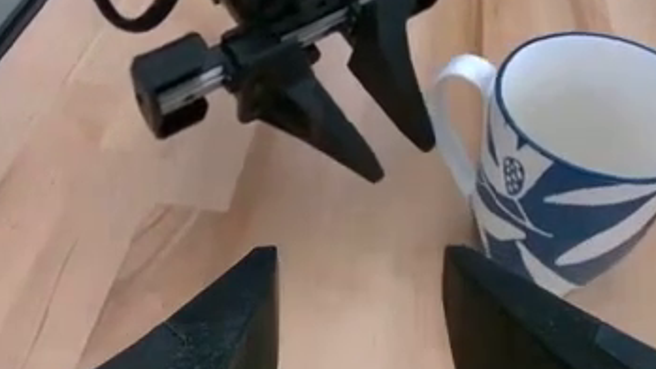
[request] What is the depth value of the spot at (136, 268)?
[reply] Roughly 31.7 centimetres from the viewpoint.
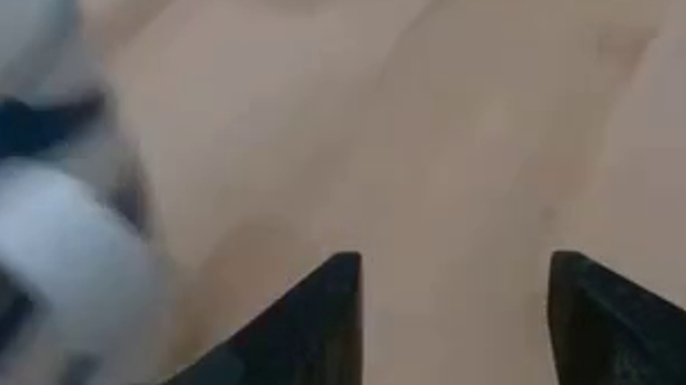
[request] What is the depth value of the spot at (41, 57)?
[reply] Roughly 13.9 centimetres from the viewpoint.
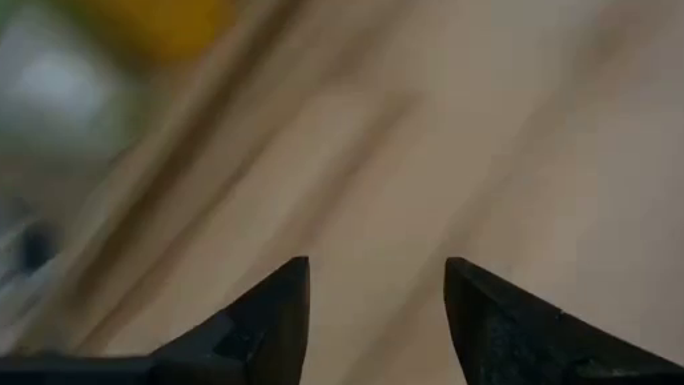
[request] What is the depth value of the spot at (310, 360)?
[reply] Roughly 25.2 centimetres from the viewpoint.
